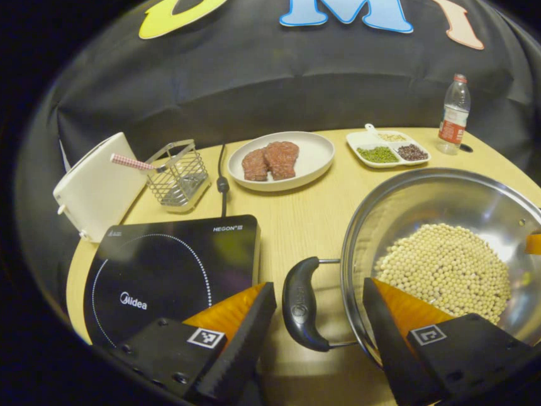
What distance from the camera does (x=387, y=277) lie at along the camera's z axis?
0.171 m

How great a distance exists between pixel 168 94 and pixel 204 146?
22.8 centimetres

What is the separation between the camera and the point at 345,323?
0.531 ft

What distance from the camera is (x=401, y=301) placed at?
0.093m

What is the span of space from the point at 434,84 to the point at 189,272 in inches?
29.13

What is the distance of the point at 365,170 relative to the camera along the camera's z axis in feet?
1.133

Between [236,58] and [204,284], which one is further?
[236,58]

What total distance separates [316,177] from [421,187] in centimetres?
17.9

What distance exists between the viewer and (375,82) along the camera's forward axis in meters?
0.386

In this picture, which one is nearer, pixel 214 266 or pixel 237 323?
pixel 237 323

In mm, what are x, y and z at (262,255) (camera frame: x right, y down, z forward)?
(-13, 77, 257)

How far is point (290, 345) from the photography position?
0.516 feet

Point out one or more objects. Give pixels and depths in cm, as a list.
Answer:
- wooden table (301, 219): 29.1 cm

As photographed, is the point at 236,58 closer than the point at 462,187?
No

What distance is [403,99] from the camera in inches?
15.86

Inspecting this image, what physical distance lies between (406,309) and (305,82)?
1.765 feet

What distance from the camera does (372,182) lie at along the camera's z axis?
31.8cm

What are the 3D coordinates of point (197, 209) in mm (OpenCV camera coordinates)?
(-140, 14, 366)
